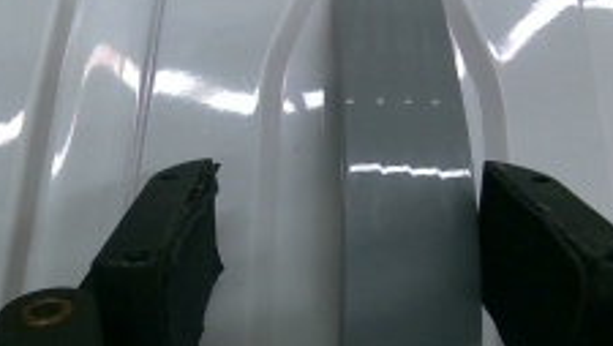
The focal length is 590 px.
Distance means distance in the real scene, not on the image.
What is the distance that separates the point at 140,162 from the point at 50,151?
1.9cm

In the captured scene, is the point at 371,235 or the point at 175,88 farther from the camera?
the point at 175,88

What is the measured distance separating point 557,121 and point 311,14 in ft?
0.217

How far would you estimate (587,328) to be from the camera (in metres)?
0.073

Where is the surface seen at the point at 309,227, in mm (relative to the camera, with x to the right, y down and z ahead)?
(1, 12, 129)

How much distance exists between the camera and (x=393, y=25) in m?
0.133

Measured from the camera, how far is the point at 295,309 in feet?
0.406

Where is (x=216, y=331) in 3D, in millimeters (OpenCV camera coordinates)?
(-18, 32, 120)

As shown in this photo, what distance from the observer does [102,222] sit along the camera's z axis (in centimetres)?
12.3

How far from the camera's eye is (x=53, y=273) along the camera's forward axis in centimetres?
11.9

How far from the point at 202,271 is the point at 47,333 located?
0.027 m

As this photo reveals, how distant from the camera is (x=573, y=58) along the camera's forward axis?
15.3 cm

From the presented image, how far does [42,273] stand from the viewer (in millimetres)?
119

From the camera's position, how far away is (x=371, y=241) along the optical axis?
0.309 ft

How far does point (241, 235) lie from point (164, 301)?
0.057 metres

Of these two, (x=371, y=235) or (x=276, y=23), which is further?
(x=276, y=23)

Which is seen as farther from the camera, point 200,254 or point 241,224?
point 241,224
